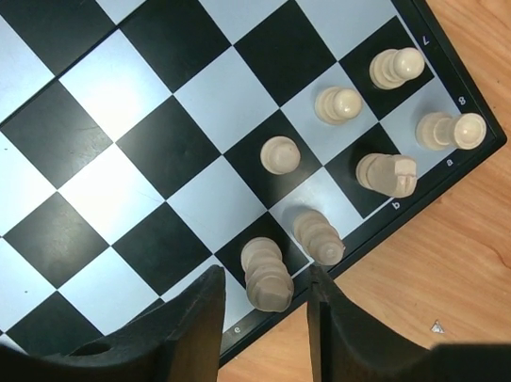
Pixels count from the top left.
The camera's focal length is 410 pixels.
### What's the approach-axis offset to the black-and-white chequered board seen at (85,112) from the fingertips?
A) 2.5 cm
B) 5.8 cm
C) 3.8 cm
B

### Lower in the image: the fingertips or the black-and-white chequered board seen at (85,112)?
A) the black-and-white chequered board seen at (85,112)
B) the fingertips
B

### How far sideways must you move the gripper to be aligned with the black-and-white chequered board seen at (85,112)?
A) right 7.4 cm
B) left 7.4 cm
B

